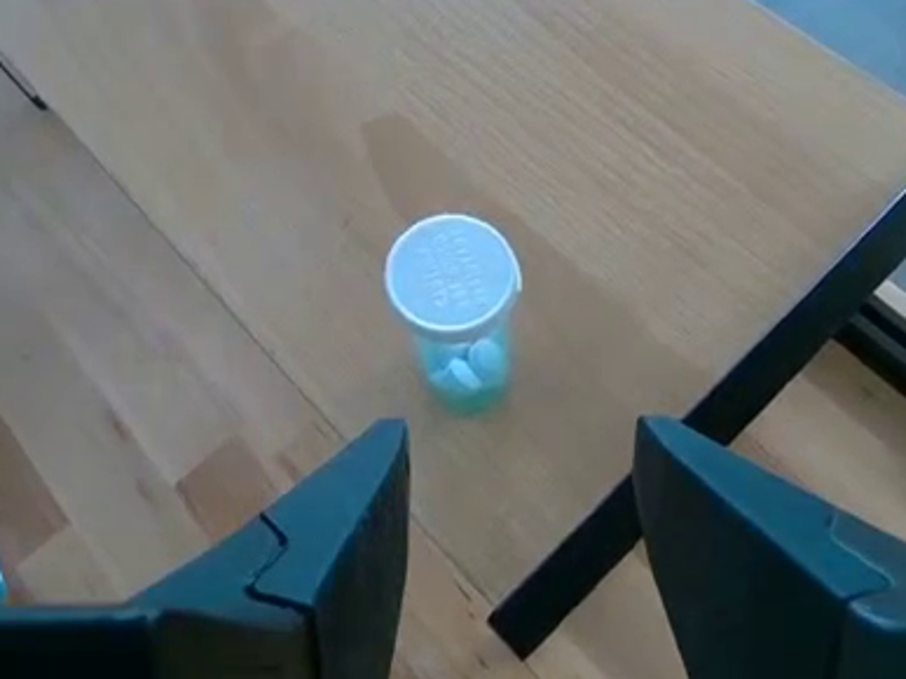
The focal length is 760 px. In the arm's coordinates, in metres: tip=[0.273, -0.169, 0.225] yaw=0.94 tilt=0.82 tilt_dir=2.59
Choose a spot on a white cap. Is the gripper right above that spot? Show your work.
White cap: pixel (450, 265)
Going straight down, the gripper lands at: (532, 550)
Error right in the picture ≈ -0.014 m
Error up in the picture ≈ 0.045 m
Picture right, in the arm's axes = (cos(yaw), sin(yaw)) = (cos(0.94), sin(0.94)) = (0.590, 0.808)
Picture up, in the arm's axes = (-sin(yaw), cos(yaw)) = (-0.808, 0.590)
Move = error right × picture right + error up × picture up = -0.014 × (0.590, 0.808) + 0.045 × (-0.808, 0.590) = (-0.045, 0.015) m
Goal = tip + move = (0.273, -0.169) + (-0.045, 0.015) = (0.228, -0.154) m
Distance to move = √((-0.045)² + 0.015²) = 0.047 m
Lined up (within 0.02 m)? 0.047 ≥ 0.02, so no
